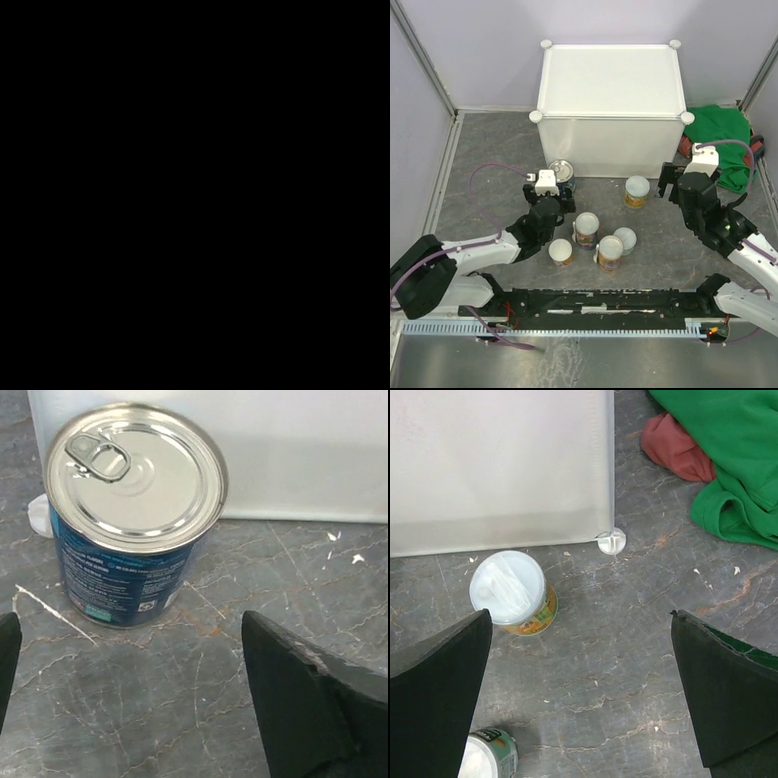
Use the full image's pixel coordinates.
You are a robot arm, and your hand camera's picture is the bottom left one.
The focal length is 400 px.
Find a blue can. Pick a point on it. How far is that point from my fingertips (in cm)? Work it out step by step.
Where the fingertips would meet: pixel (129, 621), depth ≈ 14.9 cm
Blue can: pixel (134, 520), depth ≈ 17.3 cm
Forward = object depth - fingertip depth = 17.3 - 14.9 = 2.4 cm
Right of the fingertips ≈ 0.2 cm
Down from the fingertips ≈ -4.1 cm
Total distance = √(forward² + right² + down²) = √(2.4² + 0.2² + (-4.1)²) = 4.8 cm
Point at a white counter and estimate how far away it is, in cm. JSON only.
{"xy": [262, 416], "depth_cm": 20.9}
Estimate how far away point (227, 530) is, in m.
0.30
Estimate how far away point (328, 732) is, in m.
0.08
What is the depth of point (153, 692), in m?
0.25
